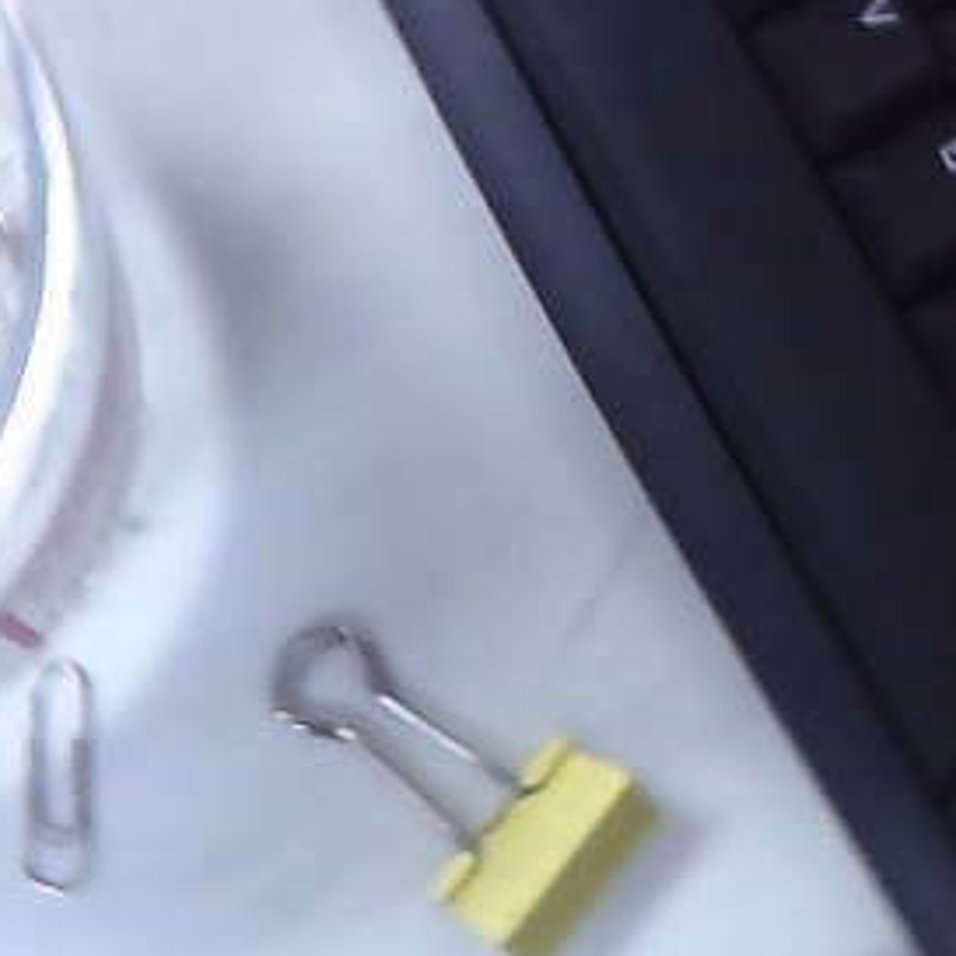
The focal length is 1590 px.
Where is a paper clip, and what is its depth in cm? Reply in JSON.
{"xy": [523, 873], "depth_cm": 18.9}
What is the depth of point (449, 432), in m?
0.204
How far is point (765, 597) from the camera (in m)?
0.192
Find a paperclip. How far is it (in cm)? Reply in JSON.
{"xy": [57, 779], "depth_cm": 19.6}
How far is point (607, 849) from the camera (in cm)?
19.1
